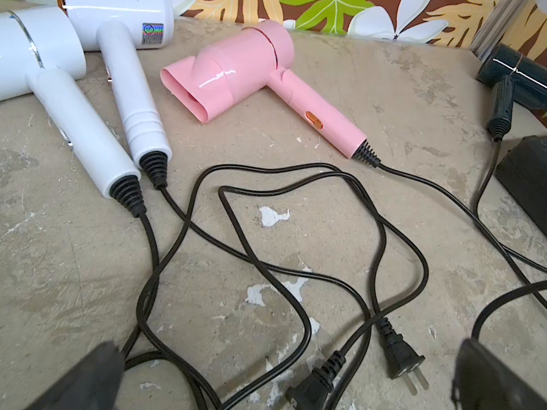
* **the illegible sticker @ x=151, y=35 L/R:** left
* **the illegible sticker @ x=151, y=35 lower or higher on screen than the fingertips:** higher
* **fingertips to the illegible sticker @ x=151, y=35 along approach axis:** 36 cm
